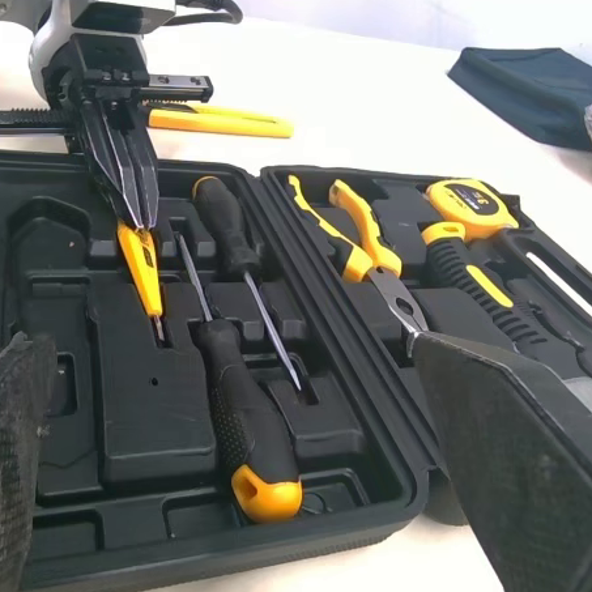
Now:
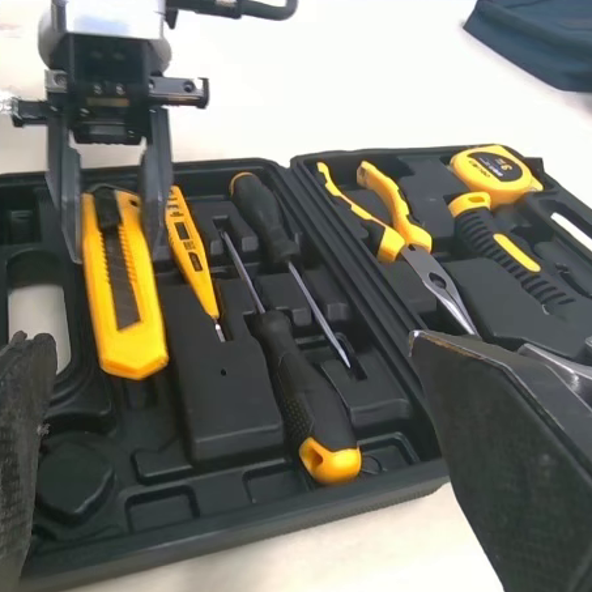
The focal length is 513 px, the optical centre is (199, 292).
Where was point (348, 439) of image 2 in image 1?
[289, 471]
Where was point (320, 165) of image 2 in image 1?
[292, 178]
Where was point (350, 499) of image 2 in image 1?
[284, 542]
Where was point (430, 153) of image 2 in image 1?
[406, 180]
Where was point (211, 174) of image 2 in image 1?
[173, 174]
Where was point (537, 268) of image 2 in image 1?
[510, 304]
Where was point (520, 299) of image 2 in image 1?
[491, 334]
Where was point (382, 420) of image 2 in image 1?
[331, 452]
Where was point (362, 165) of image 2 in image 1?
[335, 183]
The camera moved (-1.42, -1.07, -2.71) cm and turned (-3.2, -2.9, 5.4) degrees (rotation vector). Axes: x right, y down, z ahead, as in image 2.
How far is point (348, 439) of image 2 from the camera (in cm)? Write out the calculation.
Same point in image 1: (289, 471)
Lens distortion: small
Corrected for the turn = (289, 471) rotated by (3.2, 2.9, -5.4) degrees = (329, 431)
Disparity in x = 329 - 348 = -19 px
Pixels from centre = 329 - 199 = 130 px
Depth = (focal length × move right - pixels from centre × move ahead) / disparity = (513 × (-1.42) - 130 × (-2.71)) / (-19) = (-728.46 - (-352.3)) / (-19) = -376.16 / (-19) = 19.8 cm
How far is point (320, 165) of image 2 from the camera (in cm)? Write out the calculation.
Same point in image 1: (292, 178)
Lens distortion: small
Corrected for the turn = (292, 178) rotated by (3.2, 2.9, -5.4) degrees = (308, 136)
Disparity in y = 136 - 165 = -29 px
Pixels from centre = 136 - 292 = -156 px
Depth = (focal length × move down - pixels from centre × move ahead) / disparity = (513 × (-1.07) - (-156) × (-2.71)) / (-29) = (-548.91 - 422.76) / (-29) = -971.67 / (-29) = 33.5 cm
